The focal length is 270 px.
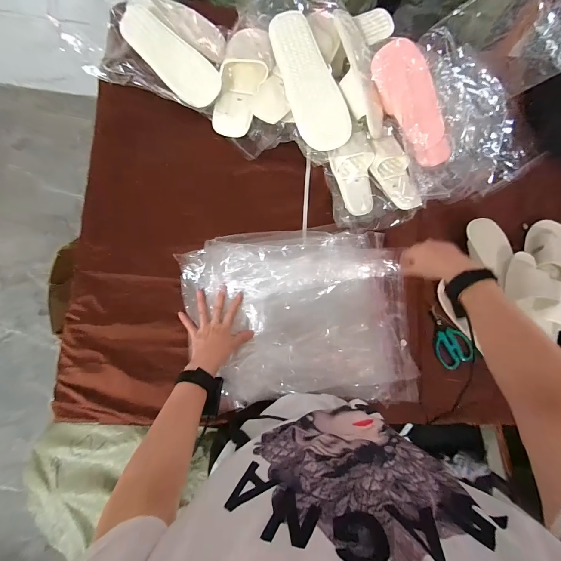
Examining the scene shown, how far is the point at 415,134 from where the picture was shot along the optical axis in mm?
610

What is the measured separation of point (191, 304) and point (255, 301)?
0.447ft

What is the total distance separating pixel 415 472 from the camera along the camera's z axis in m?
0.256

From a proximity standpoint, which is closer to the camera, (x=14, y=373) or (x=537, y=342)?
(x=537, y=342)

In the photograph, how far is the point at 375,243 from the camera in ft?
1.827

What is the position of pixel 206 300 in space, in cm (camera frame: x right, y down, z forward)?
(-15.9, 4.2, 58.1)

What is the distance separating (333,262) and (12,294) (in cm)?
150.6

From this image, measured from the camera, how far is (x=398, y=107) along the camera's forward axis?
60.4 cm

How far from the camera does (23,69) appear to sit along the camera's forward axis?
1.382m

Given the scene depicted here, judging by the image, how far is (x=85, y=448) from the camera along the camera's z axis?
0.776 metres

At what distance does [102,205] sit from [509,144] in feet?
3.383

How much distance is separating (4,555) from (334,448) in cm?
194.1

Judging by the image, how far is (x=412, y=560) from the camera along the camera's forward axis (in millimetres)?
186

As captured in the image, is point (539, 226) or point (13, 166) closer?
point (539, 226)

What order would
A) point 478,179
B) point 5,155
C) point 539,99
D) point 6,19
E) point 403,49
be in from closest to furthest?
point 403,49, point 478,179, point 539,99, point 6,19, point 5,155

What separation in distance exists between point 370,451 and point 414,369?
0.301m

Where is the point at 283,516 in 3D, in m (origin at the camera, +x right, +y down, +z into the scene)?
(0.002, 0.194, 0.223)

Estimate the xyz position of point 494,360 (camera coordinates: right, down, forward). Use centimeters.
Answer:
(28.8, 10.7, 36.4)

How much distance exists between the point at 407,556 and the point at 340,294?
431mm

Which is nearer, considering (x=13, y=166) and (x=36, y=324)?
(x=36, y=324)

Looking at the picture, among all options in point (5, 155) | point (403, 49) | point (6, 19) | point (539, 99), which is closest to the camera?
point (403, 49)

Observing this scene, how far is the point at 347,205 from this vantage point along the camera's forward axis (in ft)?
2.070

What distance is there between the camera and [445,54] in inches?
26.43
